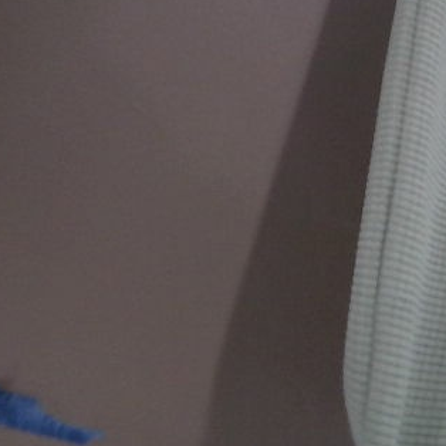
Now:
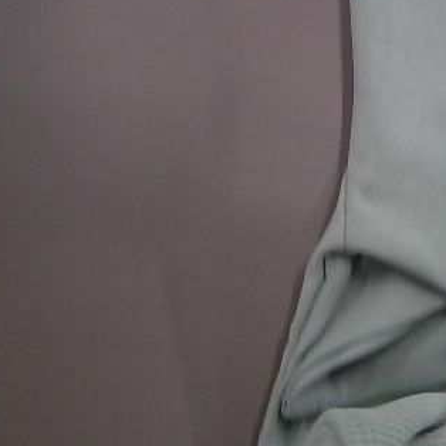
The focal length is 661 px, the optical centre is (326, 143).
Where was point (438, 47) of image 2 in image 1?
out of view
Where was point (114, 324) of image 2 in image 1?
out of view
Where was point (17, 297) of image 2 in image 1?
out of view
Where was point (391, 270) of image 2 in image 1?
out of view
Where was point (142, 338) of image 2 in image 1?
out of view
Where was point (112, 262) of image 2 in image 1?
out of view
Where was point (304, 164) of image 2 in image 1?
out of view
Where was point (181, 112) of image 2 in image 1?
out of view
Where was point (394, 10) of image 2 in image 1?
out of view
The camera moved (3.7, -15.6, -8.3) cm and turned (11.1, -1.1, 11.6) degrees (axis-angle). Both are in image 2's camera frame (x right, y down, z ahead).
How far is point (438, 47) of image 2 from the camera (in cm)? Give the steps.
Same point in image 1: out of view, so can't triangulate
Depth ≈ 34.6 cm
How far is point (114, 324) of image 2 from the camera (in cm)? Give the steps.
Same point in image 1: out of view, so can't triangulate
Depth ≈ 31.4 cm
